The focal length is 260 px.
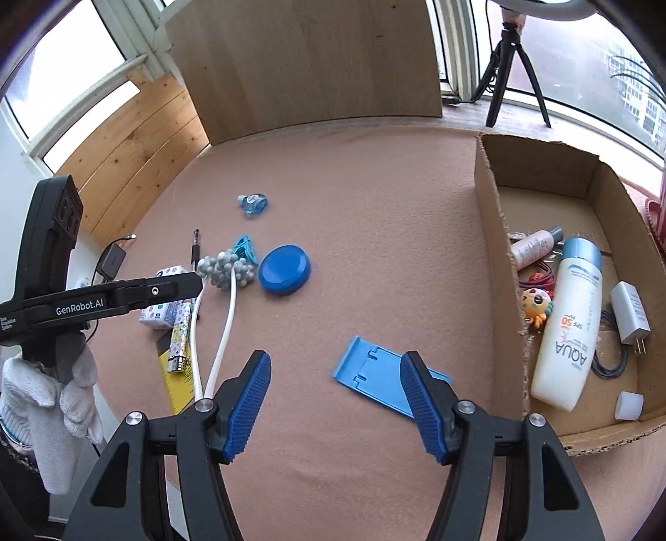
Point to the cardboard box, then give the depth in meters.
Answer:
(495, 233), 0.153 meters

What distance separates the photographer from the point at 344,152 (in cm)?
32.3

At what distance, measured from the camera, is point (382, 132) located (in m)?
0.33

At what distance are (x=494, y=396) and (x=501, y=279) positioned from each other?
0.08 m

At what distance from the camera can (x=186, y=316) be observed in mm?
243

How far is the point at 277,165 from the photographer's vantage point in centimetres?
35.6

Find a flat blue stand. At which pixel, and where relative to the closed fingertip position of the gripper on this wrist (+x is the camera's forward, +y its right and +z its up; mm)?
[375, 375], offset (40, 27, -23)

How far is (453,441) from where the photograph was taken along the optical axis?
0.06 m

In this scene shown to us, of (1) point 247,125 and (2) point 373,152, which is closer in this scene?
(2) point 373,152

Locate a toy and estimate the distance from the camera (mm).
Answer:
[537,306], 133 mm

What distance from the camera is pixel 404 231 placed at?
22.7 centimetres

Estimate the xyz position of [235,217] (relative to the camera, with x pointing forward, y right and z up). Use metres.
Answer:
(0.317, -0.133, 0.096)

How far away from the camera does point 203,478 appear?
0.04 metres

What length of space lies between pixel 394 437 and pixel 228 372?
0.490 feet

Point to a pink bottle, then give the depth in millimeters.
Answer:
(533, 248), 154 millimeters

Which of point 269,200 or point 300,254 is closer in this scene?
point 300,254

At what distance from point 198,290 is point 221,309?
74mm

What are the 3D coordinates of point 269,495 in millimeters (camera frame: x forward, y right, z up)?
(143, -50, -157)

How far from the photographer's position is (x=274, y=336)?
0.21 metres

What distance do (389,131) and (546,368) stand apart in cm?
35.5

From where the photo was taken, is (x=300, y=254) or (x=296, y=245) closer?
(x=300, y=254)

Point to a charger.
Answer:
(631, 310)

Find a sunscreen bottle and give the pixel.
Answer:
[568, 329]
